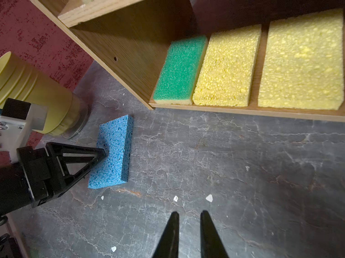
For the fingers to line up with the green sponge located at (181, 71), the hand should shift 0.006 m to the left.
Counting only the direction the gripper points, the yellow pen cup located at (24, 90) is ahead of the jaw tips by 0.221 m.
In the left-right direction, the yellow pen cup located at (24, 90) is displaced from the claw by 0.289 m to the left.
